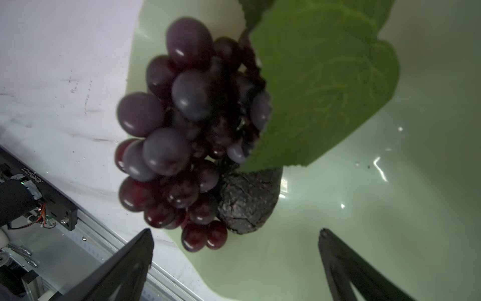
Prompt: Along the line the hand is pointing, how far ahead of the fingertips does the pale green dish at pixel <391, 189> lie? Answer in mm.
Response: 36

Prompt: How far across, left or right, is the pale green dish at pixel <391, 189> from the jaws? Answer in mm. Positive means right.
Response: 122

